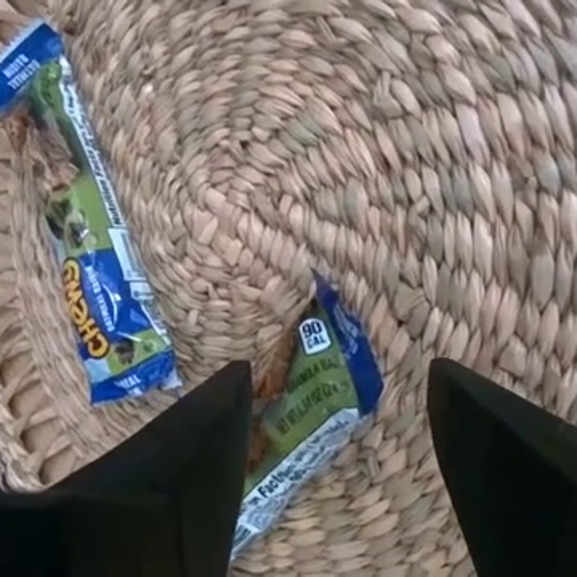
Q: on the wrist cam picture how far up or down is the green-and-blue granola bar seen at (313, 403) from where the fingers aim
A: Down: 0.5 inches.
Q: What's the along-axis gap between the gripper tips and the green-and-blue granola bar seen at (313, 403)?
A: 0.5 inches.
